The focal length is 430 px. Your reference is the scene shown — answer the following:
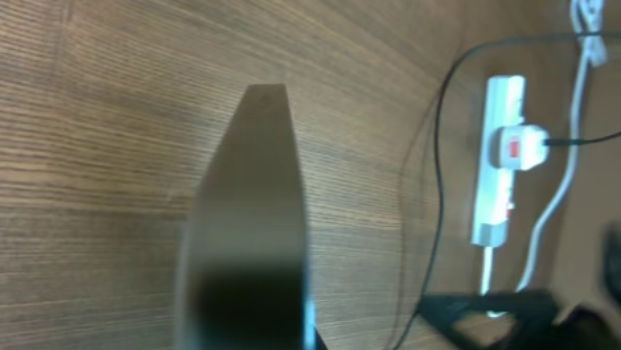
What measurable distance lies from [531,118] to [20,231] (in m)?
0.637

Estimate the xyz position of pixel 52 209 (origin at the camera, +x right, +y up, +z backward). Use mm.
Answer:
(-118, -16, -186)

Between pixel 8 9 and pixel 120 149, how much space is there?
0.074 meters

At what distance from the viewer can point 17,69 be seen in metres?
0.172

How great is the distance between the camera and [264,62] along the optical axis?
10.56 inches

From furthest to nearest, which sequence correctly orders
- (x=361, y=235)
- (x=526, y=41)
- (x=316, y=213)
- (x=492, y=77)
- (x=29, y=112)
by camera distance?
1. (x=526, y=41)
2. (x=492, y=77)
3. (x=361, y=235)
4. (x=316, y=213)
5. (x=29, y=112)

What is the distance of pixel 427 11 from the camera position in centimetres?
39.7

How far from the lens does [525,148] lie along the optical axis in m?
0.484

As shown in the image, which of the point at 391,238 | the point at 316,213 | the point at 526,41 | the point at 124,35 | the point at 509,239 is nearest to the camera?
the point at 124,35

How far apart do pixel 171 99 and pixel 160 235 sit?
7.4 cm

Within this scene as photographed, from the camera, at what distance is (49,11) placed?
17.8cm

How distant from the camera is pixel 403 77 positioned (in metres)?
0.382

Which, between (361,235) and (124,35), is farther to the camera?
(361,235)

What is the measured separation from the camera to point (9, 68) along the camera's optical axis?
169 millimetres

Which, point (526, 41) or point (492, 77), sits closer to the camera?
point (492, 77)

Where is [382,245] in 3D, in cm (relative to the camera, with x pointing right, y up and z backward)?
(6.4, -6.3, -38.9)

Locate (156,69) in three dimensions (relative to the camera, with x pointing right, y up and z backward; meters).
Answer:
(-0.079, 0.054, -0.217)

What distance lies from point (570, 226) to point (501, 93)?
18.30 inches

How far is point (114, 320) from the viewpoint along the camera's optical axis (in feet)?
0.700

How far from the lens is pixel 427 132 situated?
1.390 ft

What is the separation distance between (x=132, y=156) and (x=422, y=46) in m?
0.286

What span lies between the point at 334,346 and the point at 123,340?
0.192 metres

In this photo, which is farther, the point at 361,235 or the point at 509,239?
the point at 509,239
